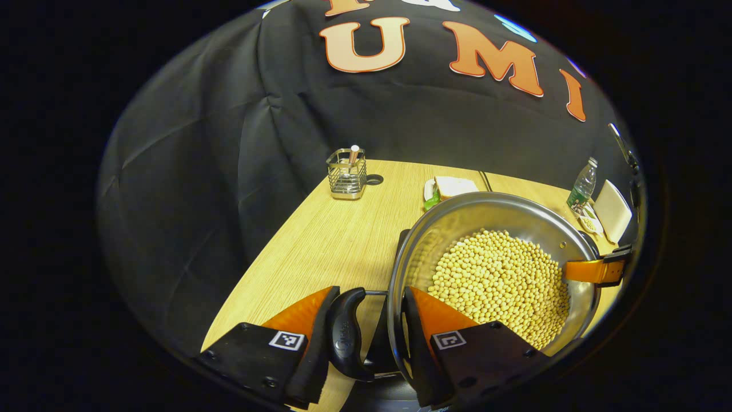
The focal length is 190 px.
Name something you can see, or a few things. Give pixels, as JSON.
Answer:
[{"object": "cooktop", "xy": [400, 243]}, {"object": "wire basket", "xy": [346, 175]}, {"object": "steel pot", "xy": [452, 229]}]

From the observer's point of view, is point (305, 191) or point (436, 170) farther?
point (305, 191)

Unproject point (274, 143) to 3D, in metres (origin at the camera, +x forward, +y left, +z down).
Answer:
(0.633, 0.368, -0.295)

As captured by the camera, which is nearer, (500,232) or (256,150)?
(500,232)

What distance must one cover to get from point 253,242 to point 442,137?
2.759 ft

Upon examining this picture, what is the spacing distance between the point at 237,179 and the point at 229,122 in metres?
0.249

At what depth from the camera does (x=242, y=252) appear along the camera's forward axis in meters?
0.613

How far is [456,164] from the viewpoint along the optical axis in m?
0.544

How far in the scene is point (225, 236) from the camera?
1.746ft

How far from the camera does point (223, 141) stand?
0.456 metres

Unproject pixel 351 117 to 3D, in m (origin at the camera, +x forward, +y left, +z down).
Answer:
(0.515, 0.046, -0.326)

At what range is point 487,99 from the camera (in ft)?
1.092

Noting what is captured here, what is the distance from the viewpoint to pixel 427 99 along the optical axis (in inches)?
16.01

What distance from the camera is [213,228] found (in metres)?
0.482

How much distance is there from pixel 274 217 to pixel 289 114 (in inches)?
19.27

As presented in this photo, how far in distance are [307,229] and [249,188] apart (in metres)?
0.445

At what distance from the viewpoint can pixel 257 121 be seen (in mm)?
526

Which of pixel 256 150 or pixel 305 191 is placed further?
pixel 305 191
